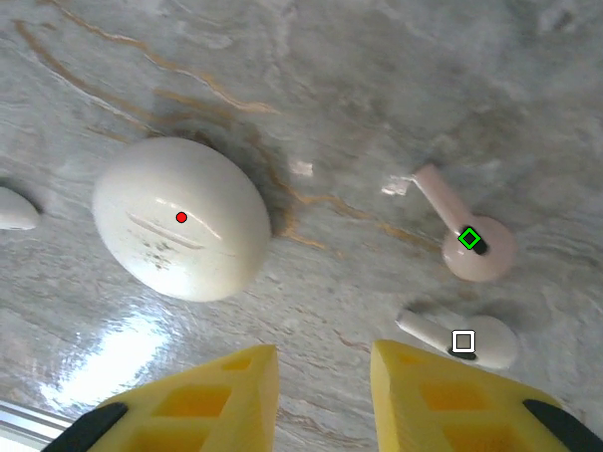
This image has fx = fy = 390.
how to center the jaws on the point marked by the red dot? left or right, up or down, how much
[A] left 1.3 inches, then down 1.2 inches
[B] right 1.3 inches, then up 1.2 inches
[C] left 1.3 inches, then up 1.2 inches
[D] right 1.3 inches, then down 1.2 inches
[C]
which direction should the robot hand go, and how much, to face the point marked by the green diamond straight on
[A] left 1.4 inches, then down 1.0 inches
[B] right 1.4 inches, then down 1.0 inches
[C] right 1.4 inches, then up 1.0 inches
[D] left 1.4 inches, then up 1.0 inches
[C]
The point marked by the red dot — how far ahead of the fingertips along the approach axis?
0.6 inches
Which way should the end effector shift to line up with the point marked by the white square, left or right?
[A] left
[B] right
[B]
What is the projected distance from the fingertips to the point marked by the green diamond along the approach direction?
0.6 inches
